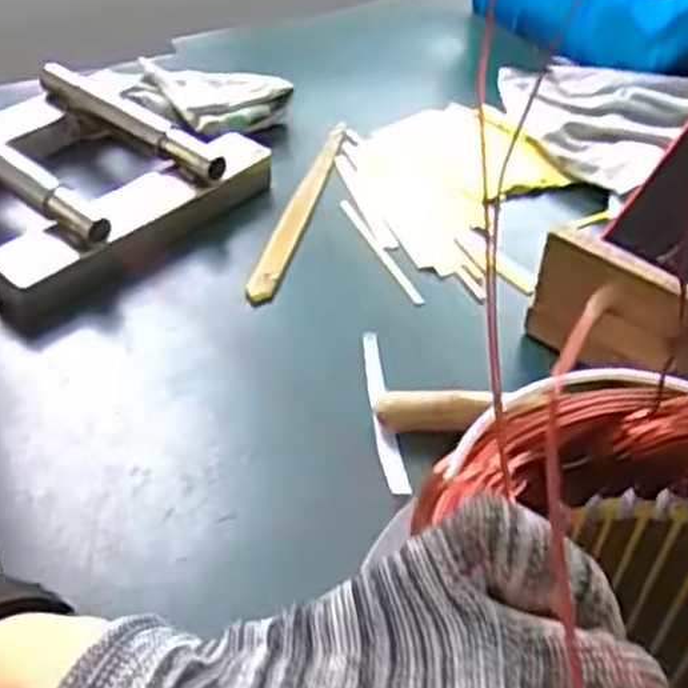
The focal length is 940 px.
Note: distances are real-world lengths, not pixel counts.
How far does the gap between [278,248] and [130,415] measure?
15.4 cm

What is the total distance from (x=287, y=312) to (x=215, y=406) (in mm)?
85

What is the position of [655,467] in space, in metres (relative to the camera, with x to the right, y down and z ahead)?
(0.075, 0.030, 0.243)

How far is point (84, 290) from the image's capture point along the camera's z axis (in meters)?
0.529

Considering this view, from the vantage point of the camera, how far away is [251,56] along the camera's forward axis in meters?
0.794

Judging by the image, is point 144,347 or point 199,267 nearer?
point 144,347

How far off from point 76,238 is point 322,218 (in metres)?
0.168

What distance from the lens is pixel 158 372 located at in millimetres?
485

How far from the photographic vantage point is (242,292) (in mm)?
538

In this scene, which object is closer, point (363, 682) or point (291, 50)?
point (363, 682)

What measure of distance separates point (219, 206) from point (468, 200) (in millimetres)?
158

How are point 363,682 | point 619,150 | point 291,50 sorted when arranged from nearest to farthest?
point 363,682, point 619,150, point 291,50

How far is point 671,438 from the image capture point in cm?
23.5

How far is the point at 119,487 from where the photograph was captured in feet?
1.409

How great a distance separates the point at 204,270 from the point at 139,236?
1.76 inches

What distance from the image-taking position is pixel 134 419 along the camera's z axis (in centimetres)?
46.2

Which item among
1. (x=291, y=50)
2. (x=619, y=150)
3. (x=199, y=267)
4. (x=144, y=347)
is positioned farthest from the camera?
(x=291, y=50)

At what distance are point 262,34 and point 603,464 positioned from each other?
0.646m

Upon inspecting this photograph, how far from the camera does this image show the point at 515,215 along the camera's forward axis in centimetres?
62.9

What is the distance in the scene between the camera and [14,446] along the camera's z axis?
1.463 ft

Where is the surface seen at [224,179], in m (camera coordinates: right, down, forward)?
(-0.076, -0.104, 0.580)

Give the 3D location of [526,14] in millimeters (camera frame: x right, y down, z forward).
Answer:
(148, -276, 800)
